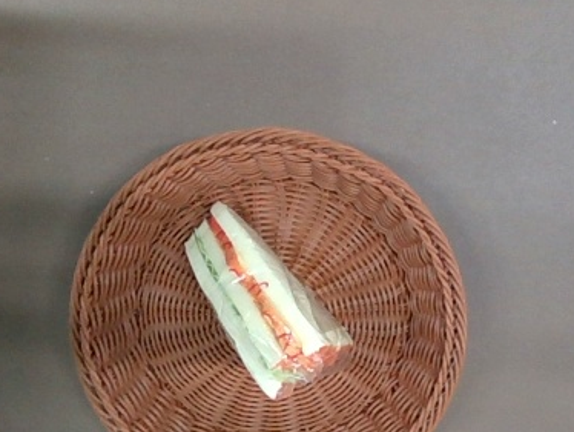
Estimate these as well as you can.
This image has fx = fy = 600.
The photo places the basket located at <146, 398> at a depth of 0.472 m.
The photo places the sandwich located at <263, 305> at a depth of 0.380 m.
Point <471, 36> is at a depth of 0.461 m.
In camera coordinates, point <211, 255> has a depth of 0.420 m.
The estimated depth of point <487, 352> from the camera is 0.484 m.
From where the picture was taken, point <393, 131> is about 0.470 m away.
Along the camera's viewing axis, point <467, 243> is 0.476 m out.
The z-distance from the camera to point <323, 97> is 0.470 m.
